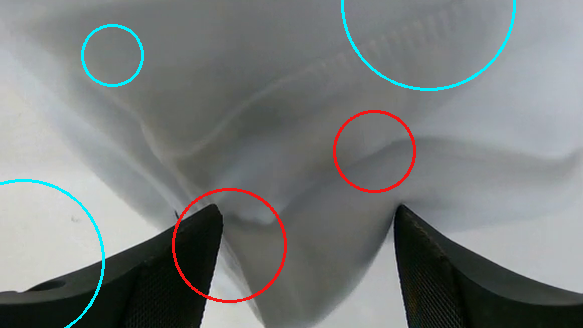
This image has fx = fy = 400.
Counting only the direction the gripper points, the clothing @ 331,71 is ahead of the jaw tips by 1.3 in.
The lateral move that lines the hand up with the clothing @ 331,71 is 0.4 in to the right.
